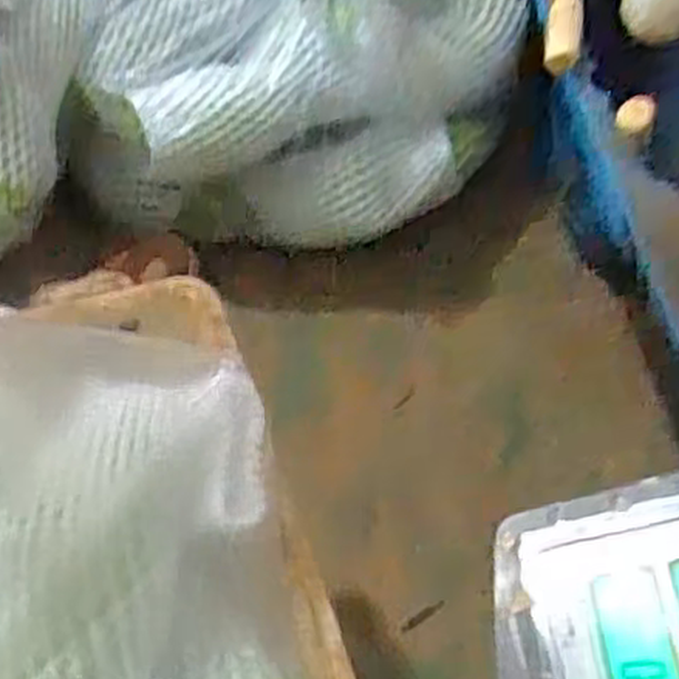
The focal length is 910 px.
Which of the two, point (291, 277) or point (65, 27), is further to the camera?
point (291, 277)

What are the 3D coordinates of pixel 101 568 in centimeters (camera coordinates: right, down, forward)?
(-10.1, 9.7, 36.7)

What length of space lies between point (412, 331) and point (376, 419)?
8.3cm

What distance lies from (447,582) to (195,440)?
37.3 cm

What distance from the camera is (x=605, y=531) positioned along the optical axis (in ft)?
1.263

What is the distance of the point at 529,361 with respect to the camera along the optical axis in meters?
0.783

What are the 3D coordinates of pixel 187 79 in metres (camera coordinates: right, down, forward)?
(-0.115, -0.189, 0.690)

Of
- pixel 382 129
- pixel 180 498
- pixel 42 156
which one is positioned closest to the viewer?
pixel 180 498

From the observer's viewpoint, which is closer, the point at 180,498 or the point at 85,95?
the point at 180,498

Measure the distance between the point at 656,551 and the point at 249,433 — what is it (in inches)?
6.78

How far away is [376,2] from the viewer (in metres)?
0.711

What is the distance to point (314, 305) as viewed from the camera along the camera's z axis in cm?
77.3

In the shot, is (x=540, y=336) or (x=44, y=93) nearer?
(x=44, y=93)

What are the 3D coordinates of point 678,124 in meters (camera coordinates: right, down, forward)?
(0.270, -0.170, 0.838)

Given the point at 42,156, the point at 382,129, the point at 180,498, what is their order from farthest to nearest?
the point at 382,129
the point at 42,156
the point at 180,498

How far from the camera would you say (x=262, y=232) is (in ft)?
2.458

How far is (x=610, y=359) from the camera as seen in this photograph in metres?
0.765

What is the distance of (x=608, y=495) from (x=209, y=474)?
0.164m

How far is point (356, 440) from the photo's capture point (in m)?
0.748

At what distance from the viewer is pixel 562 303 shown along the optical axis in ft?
2.606

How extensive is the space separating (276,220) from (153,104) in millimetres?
131

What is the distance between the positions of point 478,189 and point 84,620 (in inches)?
21.44

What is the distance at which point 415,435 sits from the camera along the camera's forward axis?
2.490 feet
